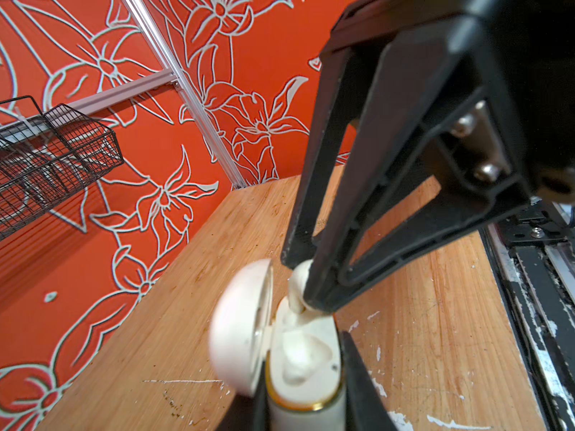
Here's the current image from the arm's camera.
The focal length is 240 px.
**Identify the one closer to the camera: the spot at x=188, y=361 or the spot at x=330, y=311.**
The spot at x=330, y=311

**Which is farther away in this picture, the spot at x=249, y=214 or the spot at x=282, y=355?**
The spot at x=249, y=214

**How much more depth does the spot at x=153, y=99 have than the spot at x=320, y=369?**
26.0 inches

**What distance is the spot at x=304, y=326 from the camera at?**
3.1 inches

**Q: distance between the spot at x=330, y=311 and the spot at x=249, y=214?**
24.7 inches

